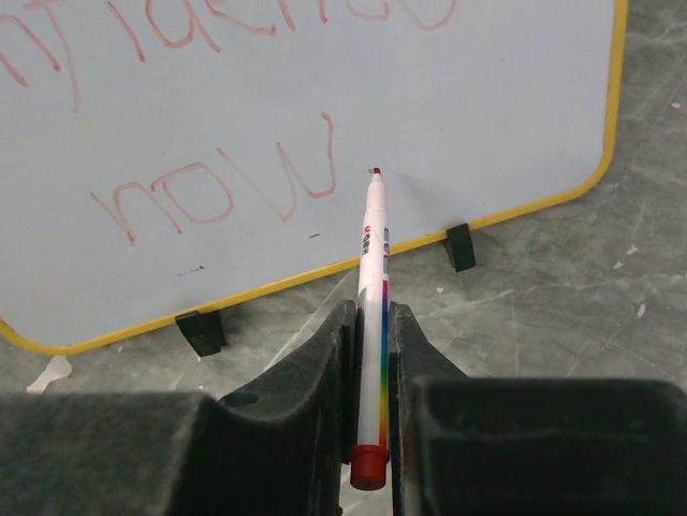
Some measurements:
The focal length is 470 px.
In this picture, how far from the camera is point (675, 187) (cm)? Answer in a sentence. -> In this image, the depth of point (675, 187) is roughly 29.2 cm.
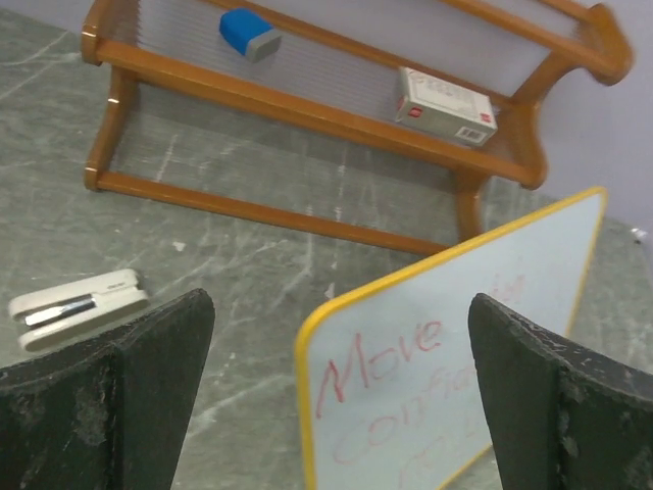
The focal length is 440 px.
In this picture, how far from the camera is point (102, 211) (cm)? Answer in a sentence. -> In this image, the depth of point (102, 211) is roughly 48.7 cm.
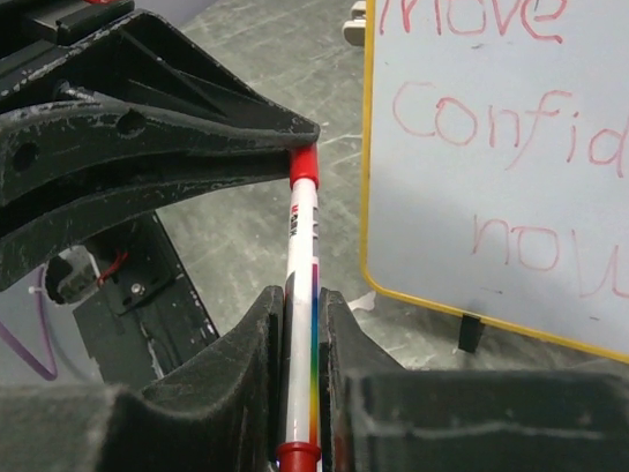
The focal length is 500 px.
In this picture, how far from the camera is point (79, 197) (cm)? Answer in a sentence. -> In this image, the depth of point (79, 197) is roughly 14.9 cm.
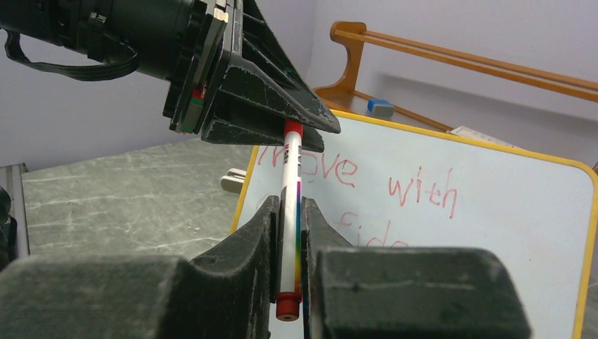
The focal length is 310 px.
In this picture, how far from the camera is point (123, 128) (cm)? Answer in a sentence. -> In this image, the depth of point (123, 128) is roughly 67.3 cm.
